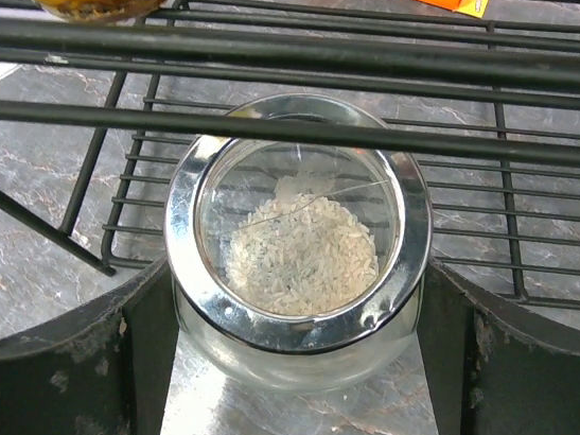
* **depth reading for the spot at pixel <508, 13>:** 0.291 metres.
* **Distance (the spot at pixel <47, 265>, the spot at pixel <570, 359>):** 0.243 metres.
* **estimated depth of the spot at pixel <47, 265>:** 0.230 metres.
